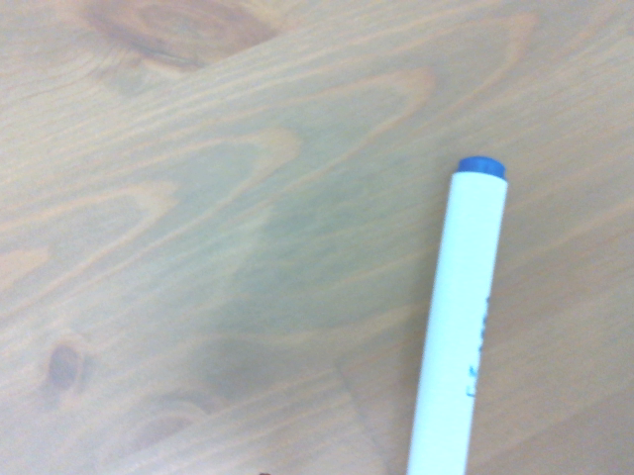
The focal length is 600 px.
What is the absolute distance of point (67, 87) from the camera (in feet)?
0.577

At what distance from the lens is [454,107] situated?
0.181m

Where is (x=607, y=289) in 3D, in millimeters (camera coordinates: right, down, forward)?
(84, 17, 177)

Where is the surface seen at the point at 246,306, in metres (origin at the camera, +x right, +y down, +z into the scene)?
(-0.020, 0.021, 0.170)

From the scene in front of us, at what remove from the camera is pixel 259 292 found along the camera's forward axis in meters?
0.171

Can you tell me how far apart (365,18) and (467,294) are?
89mm

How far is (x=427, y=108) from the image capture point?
18.0 cm

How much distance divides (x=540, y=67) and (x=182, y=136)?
109mm

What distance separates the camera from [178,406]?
0.546ft

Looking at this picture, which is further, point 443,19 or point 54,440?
point 443,19

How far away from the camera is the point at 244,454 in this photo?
16.6cm

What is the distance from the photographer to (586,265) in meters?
0.177

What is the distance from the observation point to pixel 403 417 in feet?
0.555

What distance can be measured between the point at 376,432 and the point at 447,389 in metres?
0.026

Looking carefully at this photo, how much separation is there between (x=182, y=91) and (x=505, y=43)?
98 mm

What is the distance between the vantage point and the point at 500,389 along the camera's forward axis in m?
0.171

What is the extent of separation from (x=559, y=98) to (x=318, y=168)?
7.6cm

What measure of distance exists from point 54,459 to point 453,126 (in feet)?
0.479

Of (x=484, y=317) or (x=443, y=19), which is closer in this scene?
(x=484, y=317)

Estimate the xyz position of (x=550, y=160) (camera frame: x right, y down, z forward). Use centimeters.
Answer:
(6.9, -2.1, 18.0)
